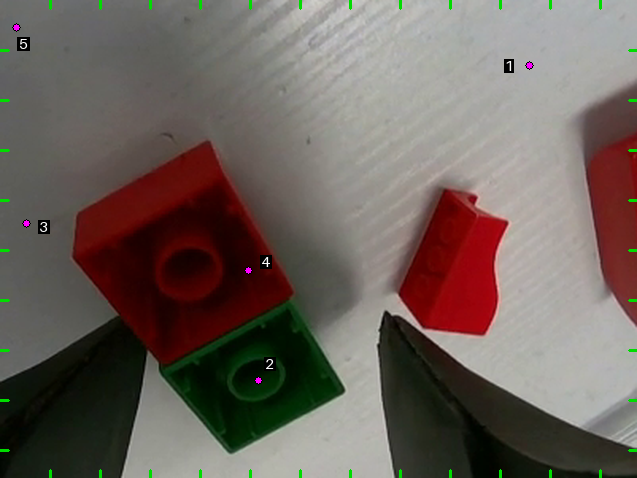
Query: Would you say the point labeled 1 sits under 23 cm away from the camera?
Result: Yes
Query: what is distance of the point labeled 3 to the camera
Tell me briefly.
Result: Somewhere near 13 cm.
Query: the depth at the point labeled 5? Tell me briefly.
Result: The point labeled 5 sits about 11 cm away.
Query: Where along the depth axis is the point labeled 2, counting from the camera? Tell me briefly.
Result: The depth is 14 cm.
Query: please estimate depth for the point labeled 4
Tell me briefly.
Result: Its depth is about 13 cm.
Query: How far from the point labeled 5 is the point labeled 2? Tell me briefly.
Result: Around 9 cm.
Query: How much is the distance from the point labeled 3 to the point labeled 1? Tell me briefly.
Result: It comes to 12 cm.
